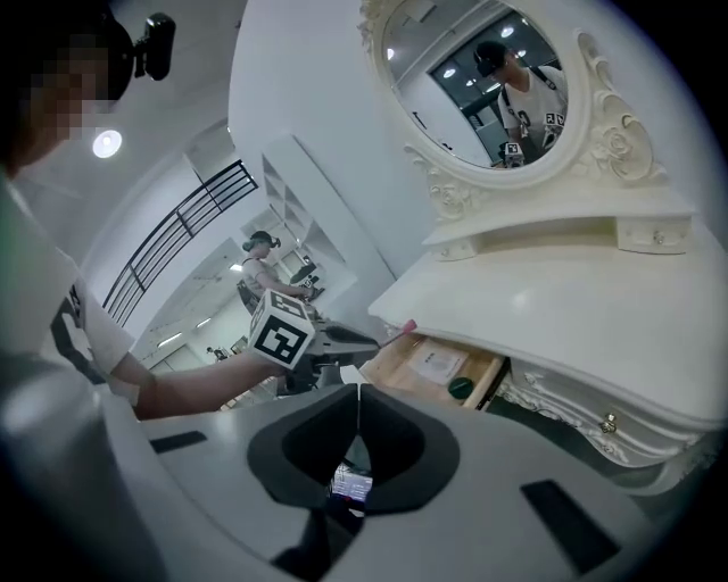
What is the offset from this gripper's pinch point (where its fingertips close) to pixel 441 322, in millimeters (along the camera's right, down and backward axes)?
(190, -2, -254)

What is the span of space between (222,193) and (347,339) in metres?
4.149

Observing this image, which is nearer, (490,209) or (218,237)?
(490,209)

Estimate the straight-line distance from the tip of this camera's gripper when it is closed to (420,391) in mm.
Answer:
385

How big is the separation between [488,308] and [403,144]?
24.03 inches

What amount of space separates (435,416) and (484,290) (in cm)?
38.6

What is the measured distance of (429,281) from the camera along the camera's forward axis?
0.545m

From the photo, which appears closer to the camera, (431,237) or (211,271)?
(431,237)

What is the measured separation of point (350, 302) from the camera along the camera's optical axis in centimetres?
123.2

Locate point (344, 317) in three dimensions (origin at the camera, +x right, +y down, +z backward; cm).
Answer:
(-11.5, 13.3, -123.6)

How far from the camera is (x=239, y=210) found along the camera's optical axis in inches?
102.70

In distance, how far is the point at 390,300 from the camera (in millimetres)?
611

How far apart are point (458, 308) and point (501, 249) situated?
0.261 m

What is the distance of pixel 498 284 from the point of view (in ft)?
1.070

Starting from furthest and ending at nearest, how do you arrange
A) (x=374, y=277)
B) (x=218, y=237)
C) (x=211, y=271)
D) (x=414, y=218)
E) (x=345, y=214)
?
(x=211, y=271) > (x=218, y=237) > (x=374, y=277) > (x=345, y=214) > (x=414, y=218)

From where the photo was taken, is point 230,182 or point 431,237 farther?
point 230,182

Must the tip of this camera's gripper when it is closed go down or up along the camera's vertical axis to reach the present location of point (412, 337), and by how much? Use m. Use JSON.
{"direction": "down", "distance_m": 0.073}

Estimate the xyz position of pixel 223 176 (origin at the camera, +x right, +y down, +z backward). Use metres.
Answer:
(-2.783, -2.513, -2.501)

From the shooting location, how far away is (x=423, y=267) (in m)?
0.654

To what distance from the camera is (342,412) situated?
0.282 ft

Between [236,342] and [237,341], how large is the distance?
4.4 cm

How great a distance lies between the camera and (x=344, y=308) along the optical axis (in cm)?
122.1

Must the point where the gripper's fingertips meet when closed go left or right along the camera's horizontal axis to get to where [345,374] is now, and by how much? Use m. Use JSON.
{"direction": "left", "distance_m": 0.037}

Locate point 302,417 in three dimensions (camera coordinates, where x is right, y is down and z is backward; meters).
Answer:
(-0.025, 0.051, -0.064)

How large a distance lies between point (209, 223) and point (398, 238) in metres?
3.542

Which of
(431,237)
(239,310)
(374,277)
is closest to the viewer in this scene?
(431,237)

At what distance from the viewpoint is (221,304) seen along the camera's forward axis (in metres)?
3.327
